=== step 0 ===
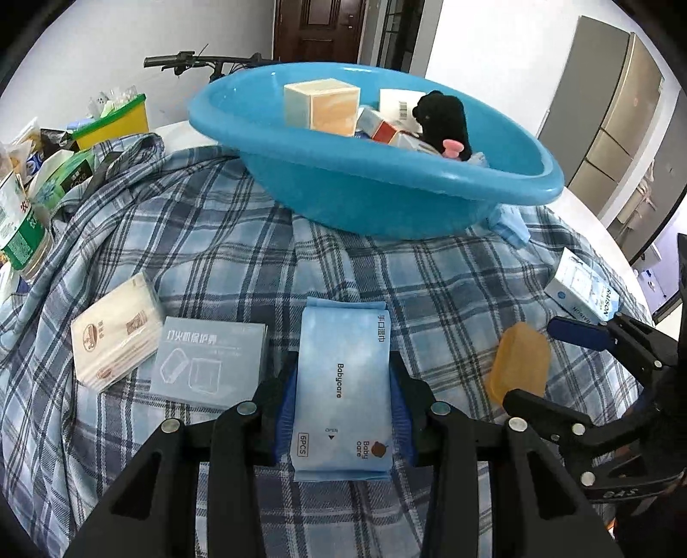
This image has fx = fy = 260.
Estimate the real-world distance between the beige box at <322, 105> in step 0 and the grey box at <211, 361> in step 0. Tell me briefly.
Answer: Looks like 0.196 m.
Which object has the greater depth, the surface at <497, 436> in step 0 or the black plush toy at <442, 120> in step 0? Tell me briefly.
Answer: The farther one is the black plush toy at <442, 120> in step 0.
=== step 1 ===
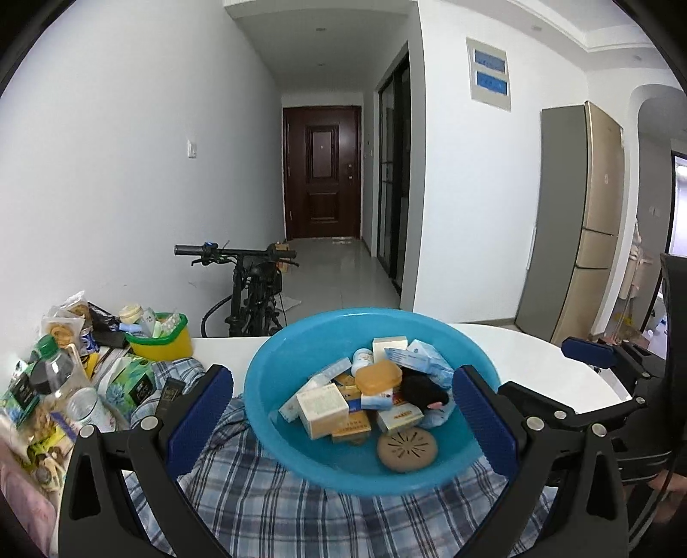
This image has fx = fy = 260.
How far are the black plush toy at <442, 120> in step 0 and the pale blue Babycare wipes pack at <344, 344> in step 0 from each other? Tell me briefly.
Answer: Just about 0.217 m.
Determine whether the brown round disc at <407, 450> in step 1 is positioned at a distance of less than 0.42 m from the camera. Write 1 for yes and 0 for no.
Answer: 1
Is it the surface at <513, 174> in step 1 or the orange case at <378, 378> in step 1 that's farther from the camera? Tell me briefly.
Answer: The surface at <513, 174> in step 1 is more distant.
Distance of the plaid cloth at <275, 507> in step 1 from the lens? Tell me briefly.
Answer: The camera is 0.229 m from the plaid cloth at <275, 507> in step 1.
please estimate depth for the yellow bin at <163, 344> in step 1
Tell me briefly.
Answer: The yellow bin at <163, 344> in step 1 sits about 0.403 m away.
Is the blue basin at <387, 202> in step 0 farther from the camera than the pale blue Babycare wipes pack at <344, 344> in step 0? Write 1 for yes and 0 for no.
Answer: 1
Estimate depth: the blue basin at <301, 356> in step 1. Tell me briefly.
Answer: Approximately 0.426 m.
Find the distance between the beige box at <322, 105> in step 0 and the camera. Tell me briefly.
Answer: Depth: 0.172 m.
